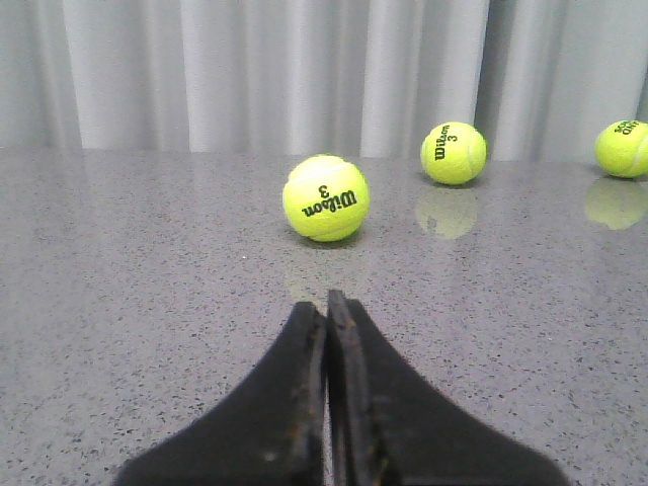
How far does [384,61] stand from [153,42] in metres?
0.292

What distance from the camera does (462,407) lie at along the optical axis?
0.227 meters

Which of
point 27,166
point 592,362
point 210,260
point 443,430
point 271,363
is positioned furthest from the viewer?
point 27,166

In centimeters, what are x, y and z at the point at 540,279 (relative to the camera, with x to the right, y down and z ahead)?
(14.8, 4.1, 34.4)

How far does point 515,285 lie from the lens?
0.338 meters

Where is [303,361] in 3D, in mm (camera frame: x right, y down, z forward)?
(-4, 25, 88)

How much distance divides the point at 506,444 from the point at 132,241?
1.218 ft

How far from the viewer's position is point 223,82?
640 millimetres

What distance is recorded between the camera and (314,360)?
0.302 feet

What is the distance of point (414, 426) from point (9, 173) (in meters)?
0.616

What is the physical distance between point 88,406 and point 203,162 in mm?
429

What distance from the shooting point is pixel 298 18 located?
59.7cm

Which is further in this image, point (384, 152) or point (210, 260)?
point (384, 152)

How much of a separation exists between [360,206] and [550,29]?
1.360 ft

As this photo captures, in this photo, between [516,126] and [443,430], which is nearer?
[443,430]

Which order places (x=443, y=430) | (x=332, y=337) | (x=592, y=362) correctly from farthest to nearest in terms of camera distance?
(x=592, y=362) > (x=332, y=337) > (x=443, y=430)

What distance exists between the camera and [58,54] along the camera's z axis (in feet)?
2.082

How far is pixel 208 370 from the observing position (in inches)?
9.81

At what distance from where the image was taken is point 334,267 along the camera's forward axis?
355 millimetres

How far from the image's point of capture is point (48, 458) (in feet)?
0.649

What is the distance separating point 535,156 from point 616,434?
0.521 m

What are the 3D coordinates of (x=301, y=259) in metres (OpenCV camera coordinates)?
(-0.018, 0.029, 0.366)

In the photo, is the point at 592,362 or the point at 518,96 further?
the point at 518,96
